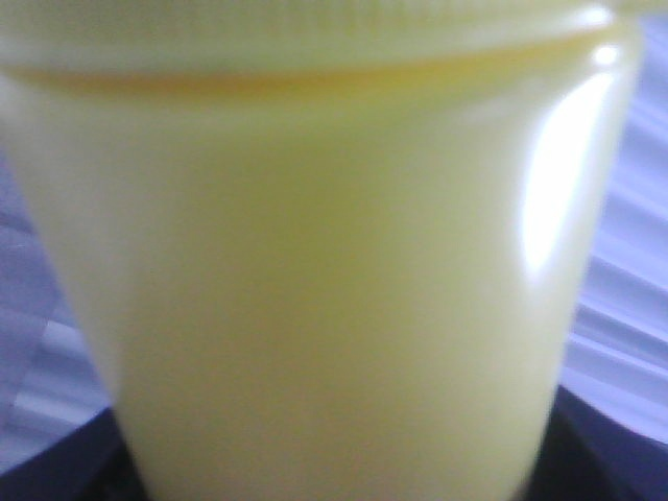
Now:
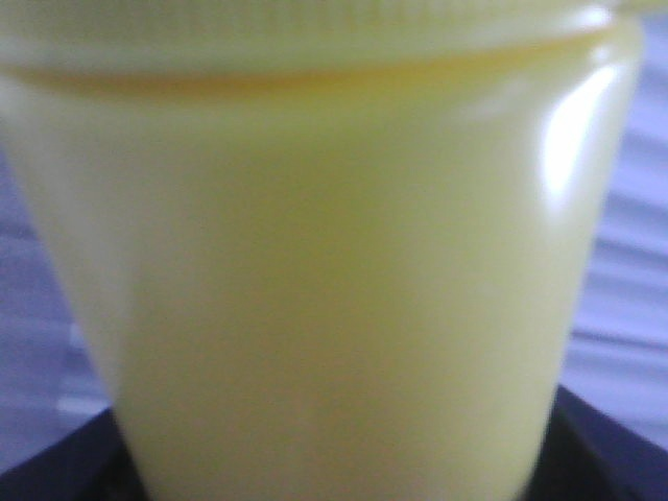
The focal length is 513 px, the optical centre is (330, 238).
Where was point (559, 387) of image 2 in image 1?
on the gripper
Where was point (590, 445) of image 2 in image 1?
on the gripper
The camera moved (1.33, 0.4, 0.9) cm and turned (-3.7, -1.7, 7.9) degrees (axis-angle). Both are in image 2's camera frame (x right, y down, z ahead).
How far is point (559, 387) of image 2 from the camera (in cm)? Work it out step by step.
Match in image 1: it moves with the camera, so can't triangulate
Depth by eye ~ 7.0 cm
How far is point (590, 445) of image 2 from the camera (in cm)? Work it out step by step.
Match in image 1: it moves with the camera, so can't triangulate
Depth by eye ~ 6.4 cm
